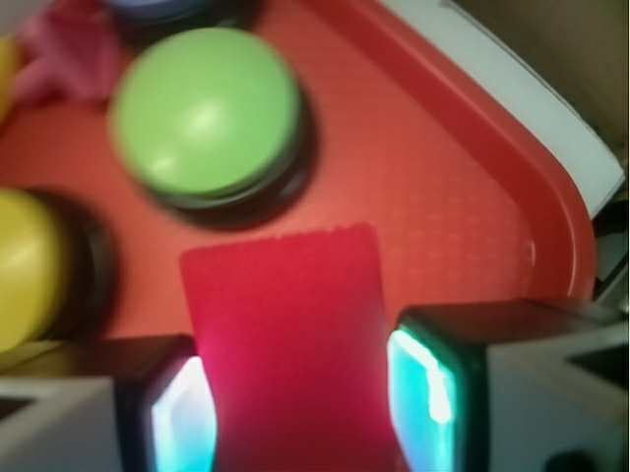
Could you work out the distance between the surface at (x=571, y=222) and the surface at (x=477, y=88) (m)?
I'd say 0.07 meters.
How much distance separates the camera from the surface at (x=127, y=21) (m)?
The camera is 0.15 meters from the surface at (x=127, y=21).
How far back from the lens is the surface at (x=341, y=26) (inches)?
6 inches, roughly.
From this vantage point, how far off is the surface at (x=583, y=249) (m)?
Around 0.12 meters.
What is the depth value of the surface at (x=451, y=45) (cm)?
I'd estimate 16 centimeters.
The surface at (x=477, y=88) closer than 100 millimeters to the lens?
nope
